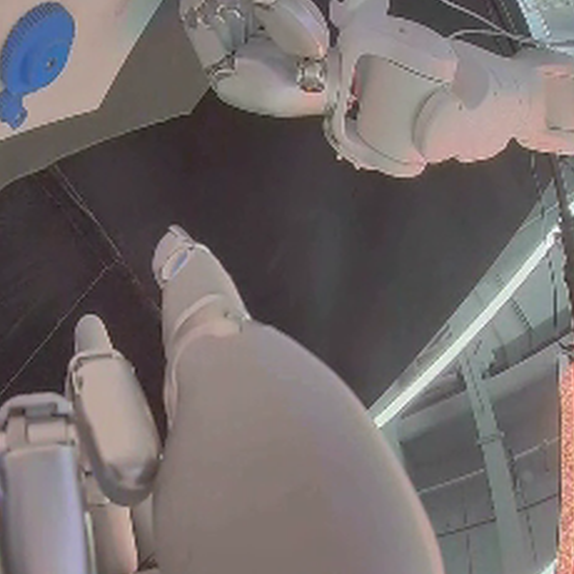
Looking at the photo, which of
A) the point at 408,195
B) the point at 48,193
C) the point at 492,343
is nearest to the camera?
the point at 48,193

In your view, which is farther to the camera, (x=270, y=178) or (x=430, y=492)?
(x=430, y=492)

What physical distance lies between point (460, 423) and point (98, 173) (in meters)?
3.03

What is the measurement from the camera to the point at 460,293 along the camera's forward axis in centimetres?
132.1

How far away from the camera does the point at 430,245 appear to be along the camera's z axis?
4.006 feet

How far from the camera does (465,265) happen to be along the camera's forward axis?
130.0 centimetres

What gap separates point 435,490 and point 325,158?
2.62 meters

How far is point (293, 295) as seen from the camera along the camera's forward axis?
3.654 ft

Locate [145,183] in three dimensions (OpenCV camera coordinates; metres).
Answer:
(-0.378, -0.243, 0.875)

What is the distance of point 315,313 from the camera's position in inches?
45.57

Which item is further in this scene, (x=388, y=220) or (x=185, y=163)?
(x=388, y=220)

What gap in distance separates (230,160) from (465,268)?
96.4 centimetres

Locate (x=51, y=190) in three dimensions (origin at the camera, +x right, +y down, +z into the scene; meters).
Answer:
(-0.591, -0.229, 0.725)

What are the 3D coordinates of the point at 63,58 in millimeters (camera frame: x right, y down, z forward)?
(-149, -143, 193)

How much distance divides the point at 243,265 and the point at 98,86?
736 mm

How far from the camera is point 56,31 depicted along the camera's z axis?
0.17 metres

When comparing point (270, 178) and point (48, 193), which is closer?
point (48, 193)

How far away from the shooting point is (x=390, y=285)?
121.7cm

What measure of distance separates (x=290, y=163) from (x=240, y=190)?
160 mm

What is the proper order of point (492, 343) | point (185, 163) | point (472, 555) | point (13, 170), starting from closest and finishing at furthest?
point (13, 170) < point (185, 163) < point (472, 555) < point (492, 343)

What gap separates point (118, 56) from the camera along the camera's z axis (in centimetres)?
30.5

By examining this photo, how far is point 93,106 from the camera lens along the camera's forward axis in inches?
13.19

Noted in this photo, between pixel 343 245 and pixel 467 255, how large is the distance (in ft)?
1.86
